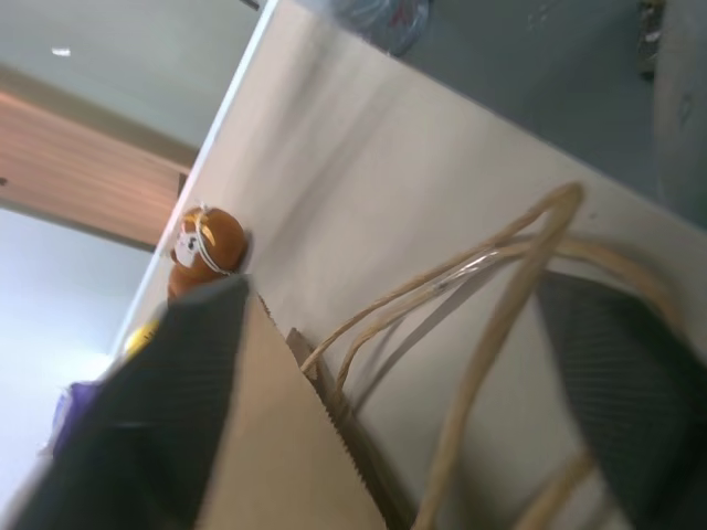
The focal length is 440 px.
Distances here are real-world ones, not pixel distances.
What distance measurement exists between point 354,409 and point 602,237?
0.101 m

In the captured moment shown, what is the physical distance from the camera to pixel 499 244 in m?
0.128

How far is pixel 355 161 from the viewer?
0.227 m

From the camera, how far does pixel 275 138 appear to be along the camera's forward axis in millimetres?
377

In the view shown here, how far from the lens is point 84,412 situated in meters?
0.063

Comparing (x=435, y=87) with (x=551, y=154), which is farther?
(x=435, y=87)

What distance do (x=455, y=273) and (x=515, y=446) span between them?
2.16 inches

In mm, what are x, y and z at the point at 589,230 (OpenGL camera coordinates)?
(56, 9, -104)

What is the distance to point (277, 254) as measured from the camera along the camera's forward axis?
27.9cm

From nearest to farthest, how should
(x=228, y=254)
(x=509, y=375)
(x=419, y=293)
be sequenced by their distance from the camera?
(x=509, y=375) → (x=419, y=293) → (x=228, y=254)

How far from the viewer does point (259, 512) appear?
4.81 inches

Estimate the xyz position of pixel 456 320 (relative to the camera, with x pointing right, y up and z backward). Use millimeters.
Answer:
(30, -16, -131)

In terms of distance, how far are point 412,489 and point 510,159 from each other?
0.103 meters

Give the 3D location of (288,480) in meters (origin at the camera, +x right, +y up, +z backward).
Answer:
(-0.021, -0.066, -0.133)

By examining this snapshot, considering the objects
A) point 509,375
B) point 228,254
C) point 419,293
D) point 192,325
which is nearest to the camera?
point 192,325

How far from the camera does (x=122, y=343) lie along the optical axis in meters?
0.739

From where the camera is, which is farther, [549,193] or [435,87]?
[435,87]

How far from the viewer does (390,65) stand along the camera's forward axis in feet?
0.760

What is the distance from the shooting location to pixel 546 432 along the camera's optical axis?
0.097m

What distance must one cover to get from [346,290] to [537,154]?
0.096 metres

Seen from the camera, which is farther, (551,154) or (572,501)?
(551,154)

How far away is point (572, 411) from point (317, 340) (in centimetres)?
13.0

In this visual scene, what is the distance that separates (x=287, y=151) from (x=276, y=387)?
0.217 m
